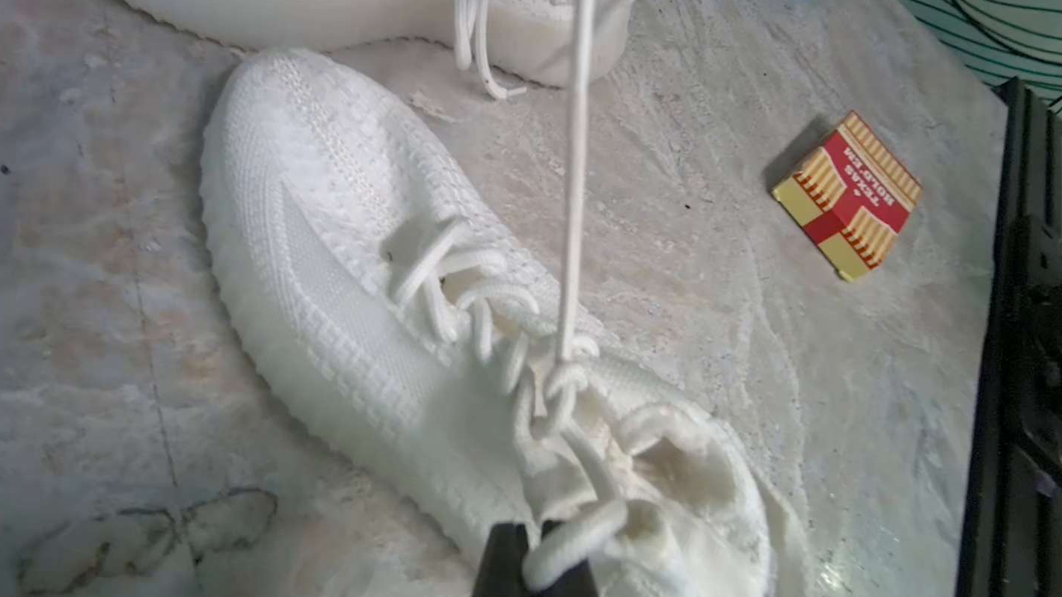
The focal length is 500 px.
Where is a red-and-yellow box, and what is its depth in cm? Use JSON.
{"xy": [849, 193], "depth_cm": 29.4}
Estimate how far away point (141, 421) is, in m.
0.148
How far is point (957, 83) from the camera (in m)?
0.463
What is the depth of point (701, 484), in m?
0.140
